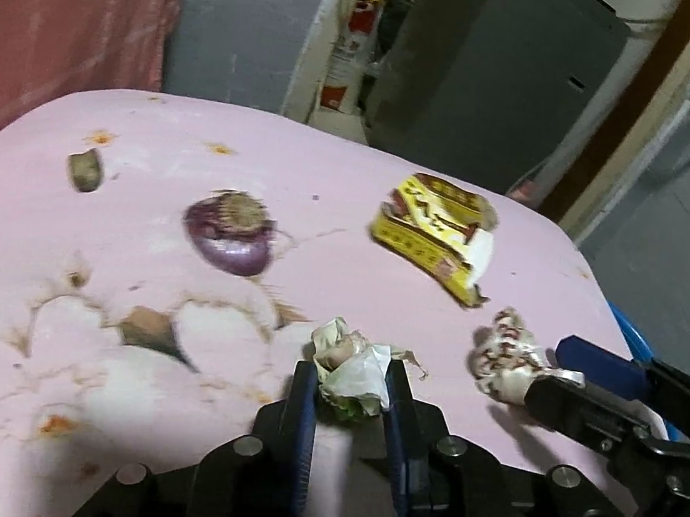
Given that the torn yellow packet near 434,235 won't move, must the small brown scrap near 85,170 go left or right to reach it?
Answer: Right
Would the robot find the torn yellow packet near 434,235 too wide for its fingers, which open to 4 cm?
Answer: Yes
